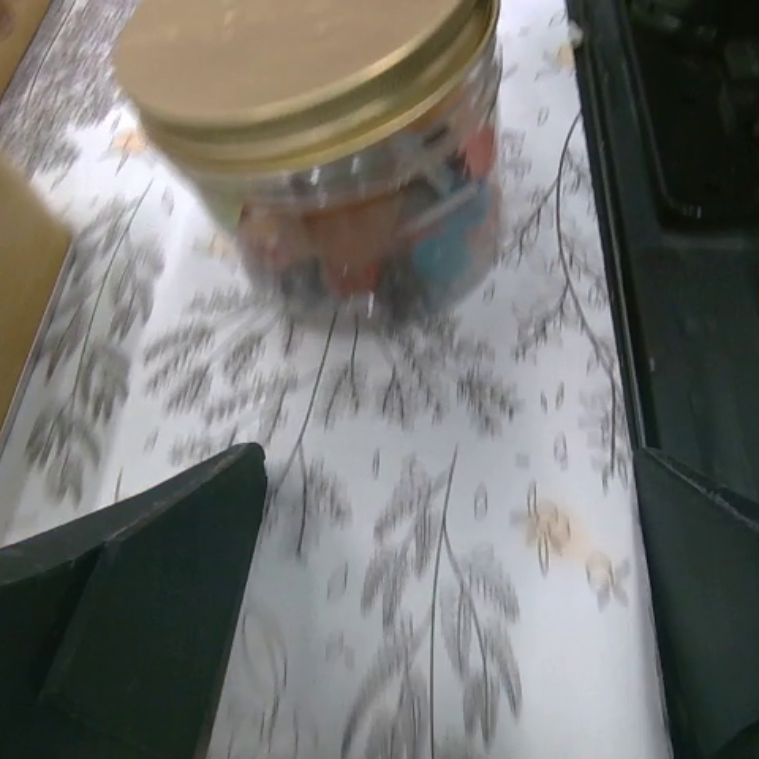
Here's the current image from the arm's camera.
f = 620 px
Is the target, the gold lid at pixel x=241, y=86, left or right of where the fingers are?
Left, I think.
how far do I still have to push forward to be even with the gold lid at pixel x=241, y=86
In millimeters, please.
36 millimeters ahead.
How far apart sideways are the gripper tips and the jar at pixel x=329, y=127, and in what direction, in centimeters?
Approximately 2.2 centimeters to the left.
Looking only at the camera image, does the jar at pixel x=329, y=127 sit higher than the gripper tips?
Yes.
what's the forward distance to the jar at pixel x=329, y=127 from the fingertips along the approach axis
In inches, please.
Roughly 1.1 inches ahead of the tips.
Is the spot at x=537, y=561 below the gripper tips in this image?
Yes.
